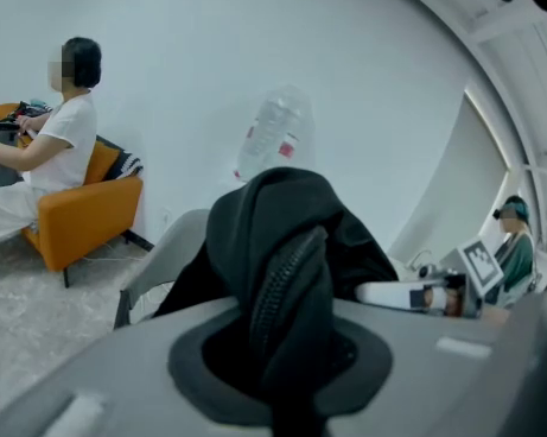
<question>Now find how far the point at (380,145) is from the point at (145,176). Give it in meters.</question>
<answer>Roughly 1.538 metres.</answer>
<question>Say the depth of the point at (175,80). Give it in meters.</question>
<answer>Roughly 0.804 metres.</answer>
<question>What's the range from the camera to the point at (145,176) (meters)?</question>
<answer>Roughly 0.969 metres.</answer>
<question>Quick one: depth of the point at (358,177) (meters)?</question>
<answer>Roughly 1.079 metres.</answer>
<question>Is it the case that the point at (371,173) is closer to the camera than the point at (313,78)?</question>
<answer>No.</answer>
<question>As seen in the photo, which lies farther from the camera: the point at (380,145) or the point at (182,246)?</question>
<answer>The point at (380,145).</answer>
